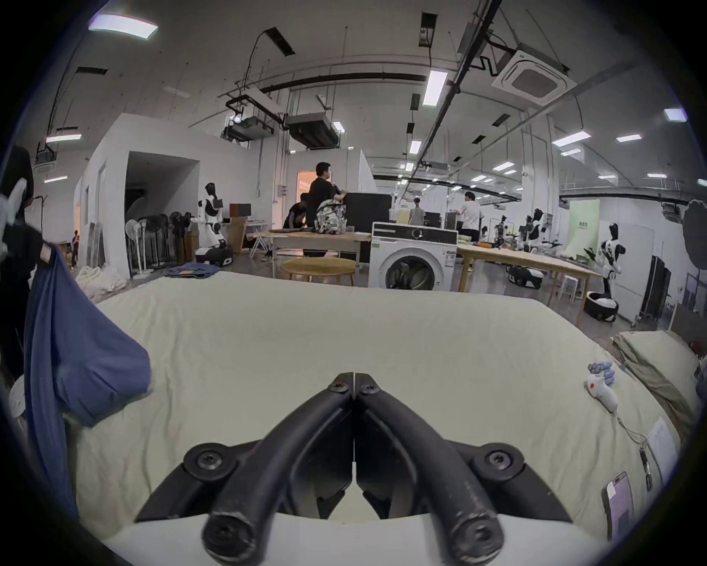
Relative to the camera, the point at (186, 166) sits at a depth of 350 cm.
The estimated depth of the point at (291, 182) from the camera is 614 cm.
distance from the point at (266, 403) to the point at (258, 418) is roughly 3 cm
The point at (285, 352) sits 45 cm from the camera.
The camera is separated from the point at (394, 304) by 76 cm.
